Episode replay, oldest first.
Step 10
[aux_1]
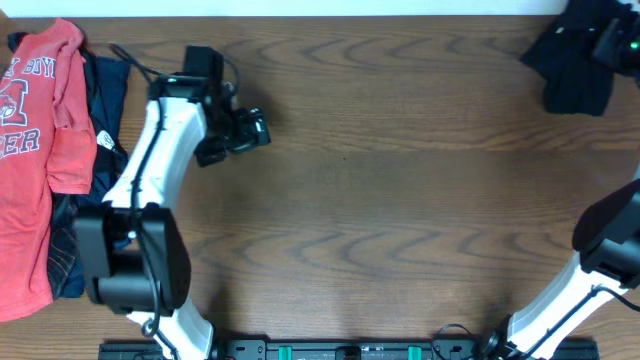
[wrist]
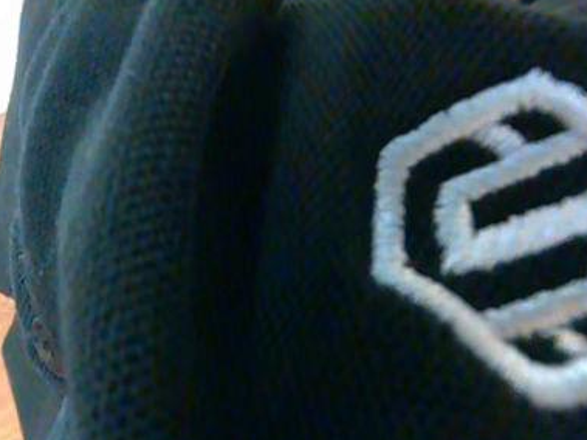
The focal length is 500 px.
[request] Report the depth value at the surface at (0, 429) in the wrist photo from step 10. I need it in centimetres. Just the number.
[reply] 31.2
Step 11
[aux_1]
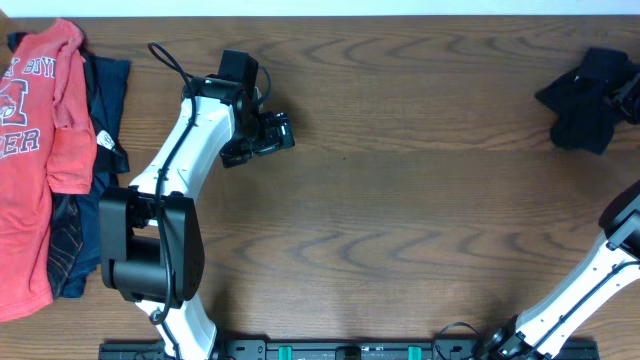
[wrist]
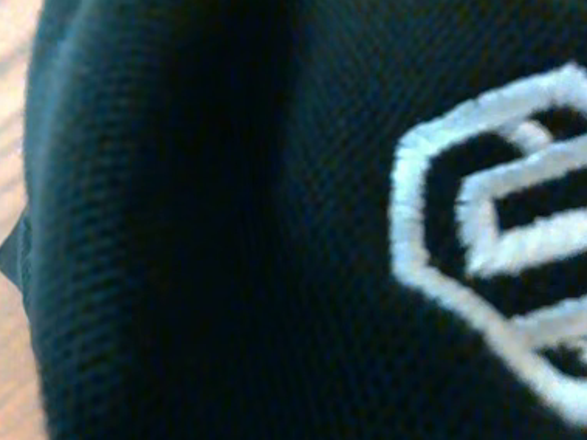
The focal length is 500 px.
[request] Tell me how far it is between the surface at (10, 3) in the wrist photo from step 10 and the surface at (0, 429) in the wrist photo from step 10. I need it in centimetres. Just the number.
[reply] 27.7
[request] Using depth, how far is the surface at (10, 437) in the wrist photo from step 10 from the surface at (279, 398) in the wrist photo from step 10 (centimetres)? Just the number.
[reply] 33.5
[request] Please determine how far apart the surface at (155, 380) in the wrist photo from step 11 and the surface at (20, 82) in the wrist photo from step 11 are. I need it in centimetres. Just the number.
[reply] 21.6
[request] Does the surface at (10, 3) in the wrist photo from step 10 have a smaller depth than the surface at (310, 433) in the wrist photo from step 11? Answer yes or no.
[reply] No
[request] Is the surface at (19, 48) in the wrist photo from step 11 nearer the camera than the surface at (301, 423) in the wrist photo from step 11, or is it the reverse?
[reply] surface at (301, 423) in the wrist photo from step 11
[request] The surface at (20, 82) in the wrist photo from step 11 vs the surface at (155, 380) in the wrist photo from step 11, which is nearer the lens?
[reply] surface at (155, 380) in the wrist photo from step 11
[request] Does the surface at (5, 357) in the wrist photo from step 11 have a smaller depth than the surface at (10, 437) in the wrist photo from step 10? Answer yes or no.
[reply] Yes
